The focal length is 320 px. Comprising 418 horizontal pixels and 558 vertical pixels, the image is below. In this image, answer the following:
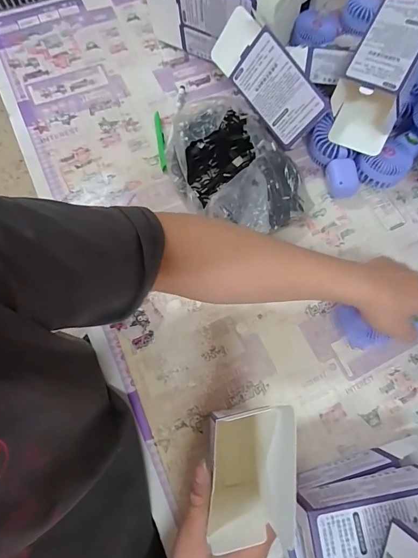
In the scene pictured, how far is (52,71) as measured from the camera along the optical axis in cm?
57.5

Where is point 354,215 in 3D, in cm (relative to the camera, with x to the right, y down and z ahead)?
(21.8, -9.2, 46.3)

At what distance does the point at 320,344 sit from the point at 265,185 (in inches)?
8.74

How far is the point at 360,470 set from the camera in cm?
30.5

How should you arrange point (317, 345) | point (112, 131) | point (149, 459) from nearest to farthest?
point (149, 459), point (317, 345), point (112, 131)

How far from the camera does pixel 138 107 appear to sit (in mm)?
546

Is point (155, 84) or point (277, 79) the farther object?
point (155, 84)

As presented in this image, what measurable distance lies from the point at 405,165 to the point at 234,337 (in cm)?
34.3

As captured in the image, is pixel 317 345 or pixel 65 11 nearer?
pixel 317 345

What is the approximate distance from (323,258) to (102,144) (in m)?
0.385

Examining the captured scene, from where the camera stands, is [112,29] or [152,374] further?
[112,29]

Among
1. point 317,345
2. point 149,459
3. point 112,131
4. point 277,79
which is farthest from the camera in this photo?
point 112,131

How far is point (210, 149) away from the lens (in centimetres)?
48.6

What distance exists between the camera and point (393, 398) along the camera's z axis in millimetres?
368

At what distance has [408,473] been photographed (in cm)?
28.7

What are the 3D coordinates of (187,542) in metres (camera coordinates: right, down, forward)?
(-0.017, 0.216, 0.255)

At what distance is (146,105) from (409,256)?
47.6 cm

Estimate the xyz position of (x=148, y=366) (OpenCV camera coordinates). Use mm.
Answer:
(-71, 108, 391)

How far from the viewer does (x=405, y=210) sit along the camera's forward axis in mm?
468

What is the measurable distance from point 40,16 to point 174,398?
2.323 feet

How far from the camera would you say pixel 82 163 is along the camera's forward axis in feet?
1.651

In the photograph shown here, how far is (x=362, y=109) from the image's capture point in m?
0.459

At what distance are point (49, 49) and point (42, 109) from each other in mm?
140
